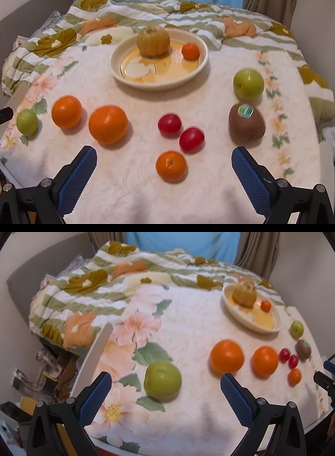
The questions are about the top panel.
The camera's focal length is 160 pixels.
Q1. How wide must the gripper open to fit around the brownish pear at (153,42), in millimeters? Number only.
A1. 71

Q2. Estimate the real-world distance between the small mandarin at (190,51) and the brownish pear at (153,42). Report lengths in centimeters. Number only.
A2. 8

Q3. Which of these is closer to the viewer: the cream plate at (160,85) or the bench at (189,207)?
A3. bench

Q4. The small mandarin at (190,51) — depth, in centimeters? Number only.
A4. 31

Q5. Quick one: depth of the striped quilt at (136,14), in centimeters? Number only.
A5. 89

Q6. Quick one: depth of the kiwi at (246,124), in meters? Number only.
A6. 0.19

